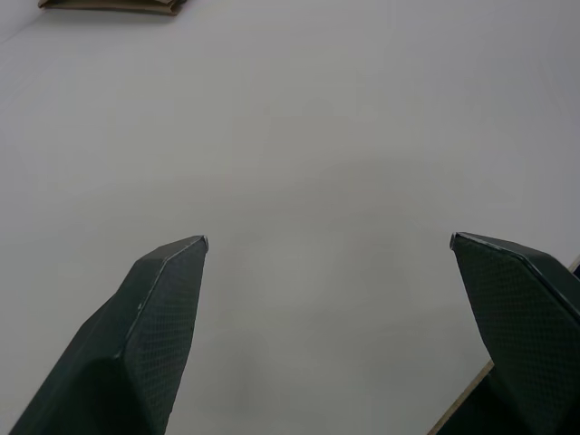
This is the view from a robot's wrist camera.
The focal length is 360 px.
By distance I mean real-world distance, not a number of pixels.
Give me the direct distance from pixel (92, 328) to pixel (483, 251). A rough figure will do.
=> 83 millimetres.
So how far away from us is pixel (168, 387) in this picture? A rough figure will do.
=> 68 millimetres.
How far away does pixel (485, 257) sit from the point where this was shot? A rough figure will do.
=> 82 millimetres.
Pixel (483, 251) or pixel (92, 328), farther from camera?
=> Pixel (483, 251).
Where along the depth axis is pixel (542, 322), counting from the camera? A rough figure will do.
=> 64 millimetres.
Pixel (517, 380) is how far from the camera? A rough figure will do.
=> 73 millimetres.
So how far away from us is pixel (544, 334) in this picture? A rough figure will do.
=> 64 millimetres.
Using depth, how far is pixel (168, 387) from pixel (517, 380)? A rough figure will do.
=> 70 millimetres.
